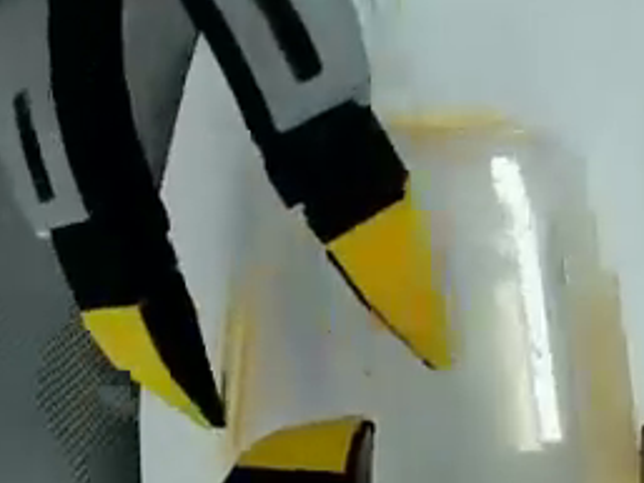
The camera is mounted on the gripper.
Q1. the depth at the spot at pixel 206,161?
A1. 30.8 cm

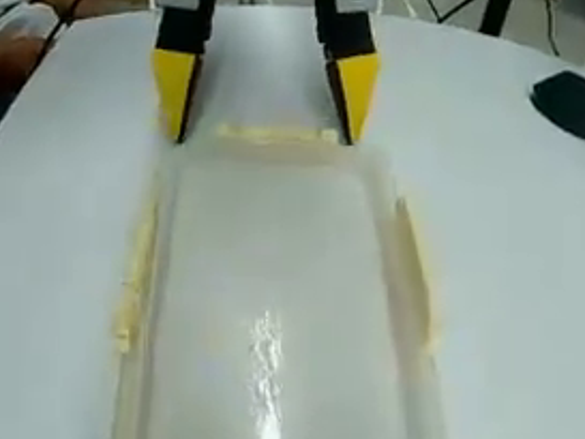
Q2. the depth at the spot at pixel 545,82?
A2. 31.3 cm

